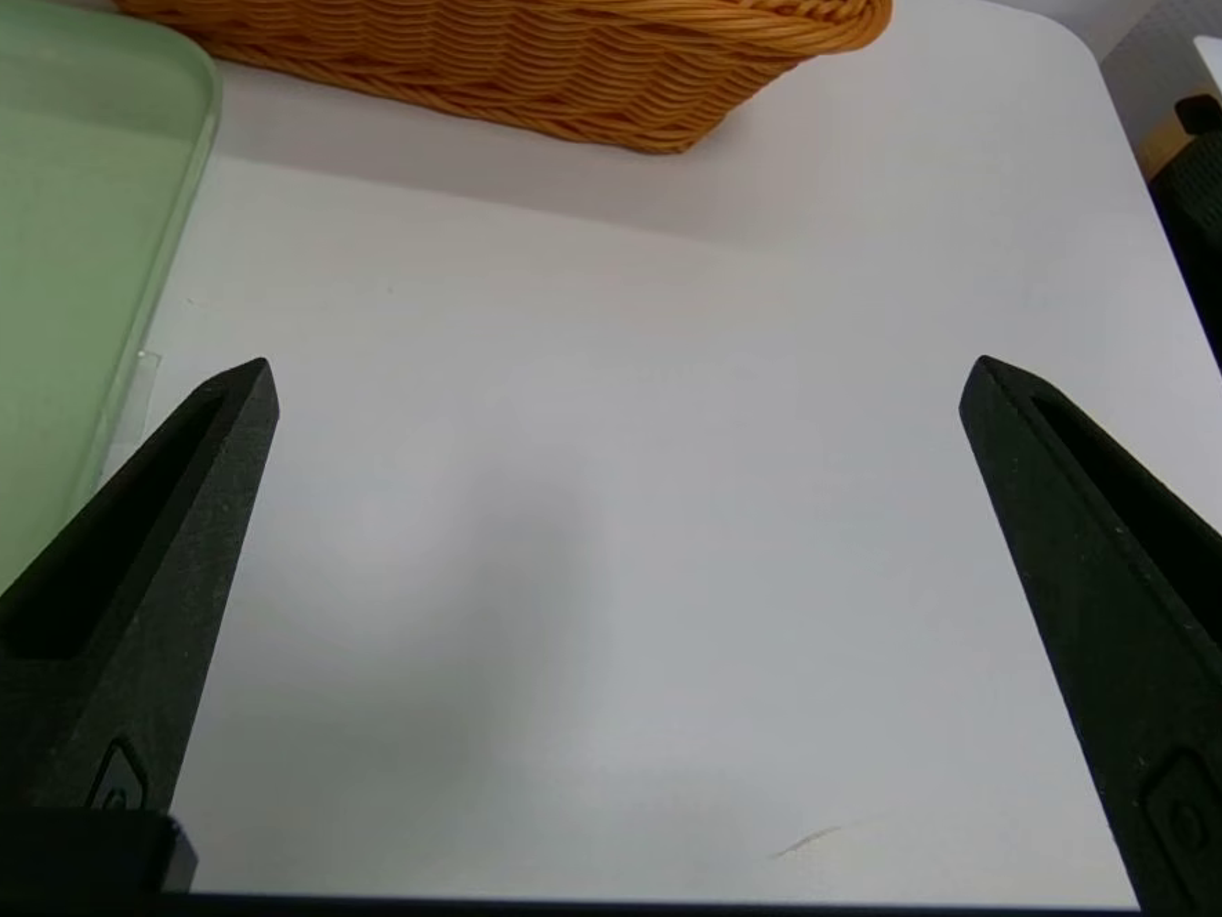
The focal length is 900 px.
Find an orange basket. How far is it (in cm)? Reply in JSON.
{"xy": [454, 17], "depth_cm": 28.8}
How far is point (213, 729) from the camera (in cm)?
21.8
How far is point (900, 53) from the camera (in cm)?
42.9
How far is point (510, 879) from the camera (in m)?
0.216
